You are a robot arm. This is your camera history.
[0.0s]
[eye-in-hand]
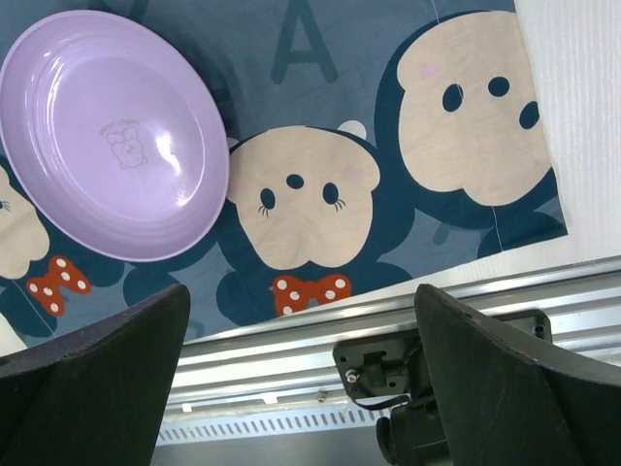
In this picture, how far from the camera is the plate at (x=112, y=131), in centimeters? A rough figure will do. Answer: Close to 32 cm.
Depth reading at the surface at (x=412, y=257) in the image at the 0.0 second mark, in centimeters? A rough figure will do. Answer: About 33 cm from the camera.
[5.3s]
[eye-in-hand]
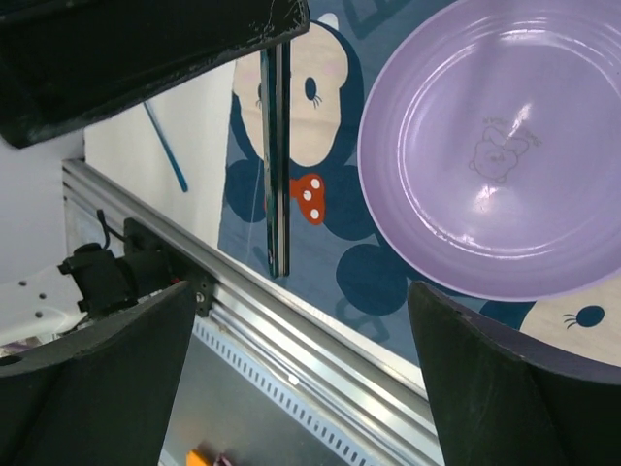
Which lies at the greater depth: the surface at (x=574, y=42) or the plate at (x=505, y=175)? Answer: The farther one is the plate at (x=505, y=175).
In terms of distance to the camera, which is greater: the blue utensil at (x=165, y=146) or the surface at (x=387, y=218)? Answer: the blue utensil at (x=165, y=146)
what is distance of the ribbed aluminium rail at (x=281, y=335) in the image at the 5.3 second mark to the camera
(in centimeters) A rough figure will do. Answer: Roughly 45 cm from the viewpoint.
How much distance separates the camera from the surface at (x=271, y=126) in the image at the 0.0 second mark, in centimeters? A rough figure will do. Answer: I'd say 30 cm.
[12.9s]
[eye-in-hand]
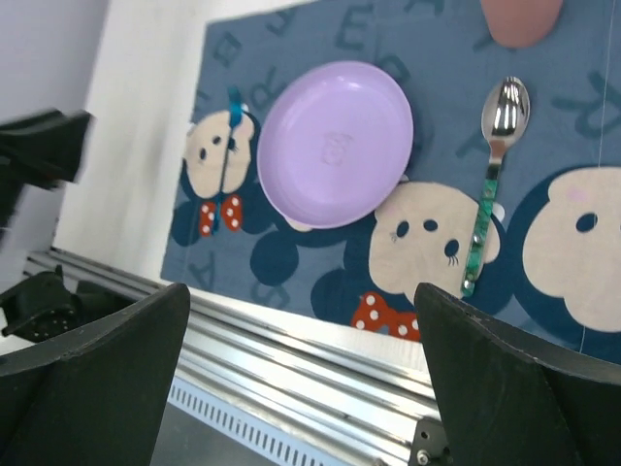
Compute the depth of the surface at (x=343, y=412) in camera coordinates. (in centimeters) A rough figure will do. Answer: 42 cm.
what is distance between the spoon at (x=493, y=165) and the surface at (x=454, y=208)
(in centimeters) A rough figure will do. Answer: About 5 cm apart.
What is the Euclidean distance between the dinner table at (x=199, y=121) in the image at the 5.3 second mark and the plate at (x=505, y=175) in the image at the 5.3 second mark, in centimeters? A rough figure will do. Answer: Roughly 33 cm in a straight line.
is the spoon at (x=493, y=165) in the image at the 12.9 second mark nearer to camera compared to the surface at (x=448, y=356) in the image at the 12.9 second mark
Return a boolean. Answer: False
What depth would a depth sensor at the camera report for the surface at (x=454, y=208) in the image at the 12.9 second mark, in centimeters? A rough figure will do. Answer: Close to 39 cm.
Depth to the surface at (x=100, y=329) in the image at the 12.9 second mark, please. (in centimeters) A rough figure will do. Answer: Approximately 10 cm.
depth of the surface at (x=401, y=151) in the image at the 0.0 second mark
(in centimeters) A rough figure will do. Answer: I'd say 30 cm.
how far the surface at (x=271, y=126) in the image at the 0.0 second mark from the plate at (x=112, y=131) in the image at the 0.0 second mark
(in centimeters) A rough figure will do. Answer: I get 14 cm.
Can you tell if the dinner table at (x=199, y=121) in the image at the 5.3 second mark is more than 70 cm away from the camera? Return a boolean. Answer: False
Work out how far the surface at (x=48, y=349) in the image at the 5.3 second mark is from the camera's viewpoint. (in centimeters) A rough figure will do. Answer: Maybe 9 cm.
